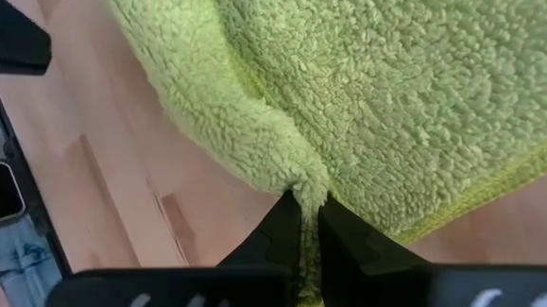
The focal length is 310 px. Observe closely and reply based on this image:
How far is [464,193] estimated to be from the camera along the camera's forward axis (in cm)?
8.5

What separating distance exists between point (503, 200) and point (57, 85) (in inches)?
9.11

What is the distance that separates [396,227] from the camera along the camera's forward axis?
97mm

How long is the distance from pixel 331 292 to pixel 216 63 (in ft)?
0.283

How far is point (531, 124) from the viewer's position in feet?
0.246

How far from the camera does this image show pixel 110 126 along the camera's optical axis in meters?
0.168

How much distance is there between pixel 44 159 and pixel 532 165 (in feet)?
0.883

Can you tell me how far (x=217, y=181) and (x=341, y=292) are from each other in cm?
7.9

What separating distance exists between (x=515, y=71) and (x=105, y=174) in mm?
193

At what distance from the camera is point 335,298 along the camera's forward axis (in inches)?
2.89

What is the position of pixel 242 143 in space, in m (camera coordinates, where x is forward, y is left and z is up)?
(0.108, 0.011, 0.004)

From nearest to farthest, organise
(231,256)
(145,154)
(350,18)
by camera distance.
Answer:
1. (231,256)
2. (350,18)
3. (145,154)

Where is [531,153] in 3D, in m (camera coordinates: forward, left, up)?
(0.077, -0.066, 0.000)

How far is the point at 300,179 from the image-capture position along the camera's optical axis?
100mm

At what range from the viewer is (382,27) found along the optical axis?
0.285ft

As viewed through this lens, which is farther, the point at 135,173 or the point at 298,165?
the point at 135,173

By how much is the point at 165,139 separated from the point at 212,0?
0.220 feet

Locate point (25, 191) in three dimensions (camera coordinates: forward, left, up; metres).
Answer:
(0.228, 0.187, -0.028)

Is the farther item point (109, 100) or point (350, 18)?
point (109, 100)

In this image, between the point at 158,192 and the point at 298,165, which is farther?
the point at 158,192

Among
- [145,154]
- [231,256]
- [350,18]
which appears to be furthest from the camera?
[145,154]

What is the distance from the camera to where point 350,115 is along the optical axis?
0.321ft

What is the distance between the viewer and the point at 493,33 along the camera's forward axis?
0.074 meters
